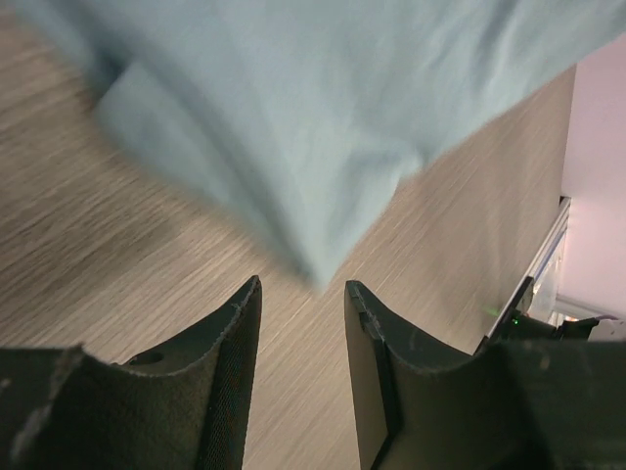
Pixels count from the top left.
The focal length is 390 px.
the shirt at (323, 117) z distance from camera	8.3 in
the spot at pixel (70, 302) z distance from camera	5.6 in
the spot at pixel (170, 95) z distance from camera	5.8 in
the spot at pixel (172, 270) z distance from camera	6.6 in
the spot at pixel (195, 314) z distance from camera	7.2 in
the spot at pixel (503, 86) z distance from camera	14.4 in
